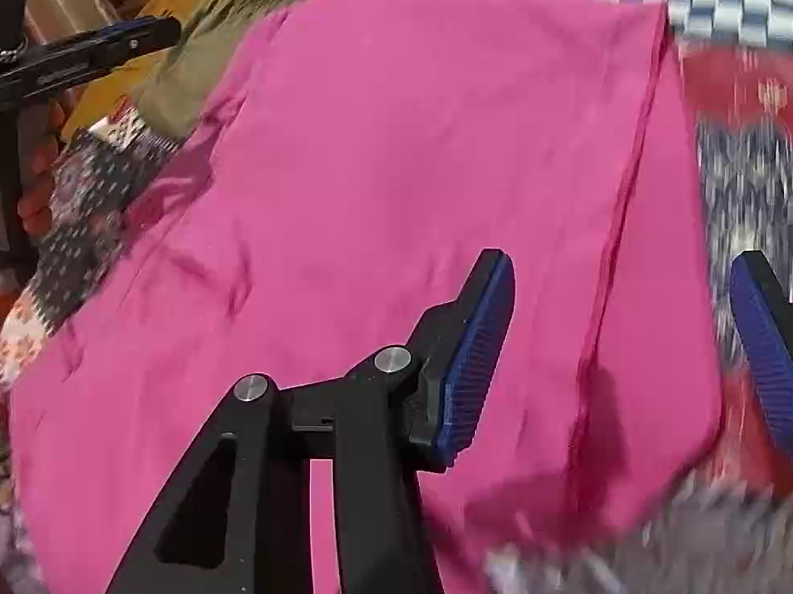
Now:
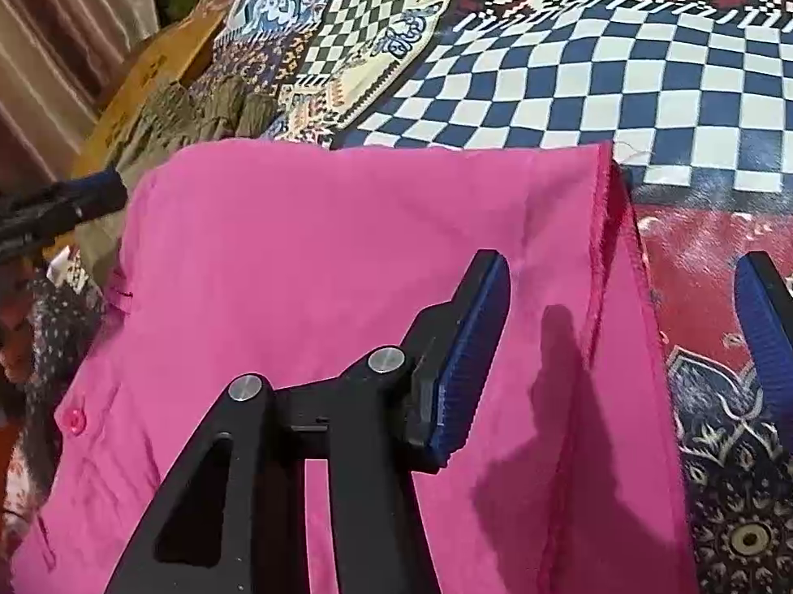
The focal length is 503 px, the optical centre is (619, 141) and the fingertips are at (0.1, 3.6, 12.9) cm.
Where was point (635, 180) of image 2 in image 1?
[677, 29]
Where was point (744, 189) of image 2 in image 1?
[743, 40]
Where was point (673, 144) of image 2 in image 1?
[701, 15]
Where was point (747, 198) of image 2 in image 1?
[745, 43]
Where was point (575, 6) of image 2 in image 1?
out of view
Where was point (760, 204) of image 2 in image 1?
[753, 47]
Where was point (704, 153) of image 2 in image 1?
[720, 21]
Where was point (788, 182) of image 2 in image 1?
[770, 42]
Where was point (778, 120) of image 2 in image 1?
[767, 10]
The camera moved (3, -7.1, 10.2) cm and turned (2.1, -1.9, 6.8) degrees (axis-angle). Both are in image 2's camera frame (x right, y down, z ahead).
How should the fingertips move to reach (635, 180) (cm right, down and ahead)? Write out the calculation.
Match in image 1: (677, 29)
Lens distortion: small
With the camera's turn undone = (677, 29) rotated by (-2.1, 1.9, -6.8) degrees = (681, 41)
Disparity in y = 41 - 180 = -139 px
Pixels from centre = 41 - 141 = -100 px
Depth = (focal length × move down - pixels from centre × move ahead) / disparity = (503 × (-7.1) - (-100) × 10.2) / (-139) = (-3571.3 - (-1020)) / (-139) = -2551.3 / (-139) = 18.4 cm
Right of the camera = (x - centre x) × depth / focal length = (635 - 619) × 18.4 / 503 = 0.6 cm
Down from the camera = (y - centre y) × depth / focal length = (180 - 141) × 18.4 / 503 = 1.4 cm
From the fingertips = (right, down, depth) - fingertips = (0.6, 1.4, 18.4) - (0.1, 3.6, 12.9) = (0.5, -2.2, 5.5) cm
If I closed now, would that point be between the fingertips? no
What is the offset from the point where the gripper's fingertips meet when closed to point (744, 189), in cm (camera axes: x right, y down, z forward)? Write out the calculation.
Match in image 1: (743, 40)
Lens distortion: small
With the camera's turn undone = (743, 40) rotated by (-2.1, 1.9, -6.8) degrees = (748, 43)
Disparity in y = 43 - 189 = -146 px
Pixels from centre = 43 - 141 = -98 px
Depth = (focal length × move down - pixels from centre × move ahead) / disparity = (503 × (-7.1) - (-98) × 10.2) / (-146) = (-3571.3 - (-999.6)) / (-146) = -2571.7 / (-146) = 17.6 cm
Right of the camera = (x - centre x) × depth / focal length = (744 - 619) × 17.6 / 503 = 4.4 cm
Down from the camera = (y - centre y) × depth / focal length = (189 - 141) × 17.6 / 503 = 1.7 cm
From the fingertips = (right, down, depth) - fingertips = (4.4, 1.7, 17.6) - (0.1, 3.6, 12.9) = (4.3, -1.9, 4.7) cm
If I closed now, would that point be between the fingertips? no
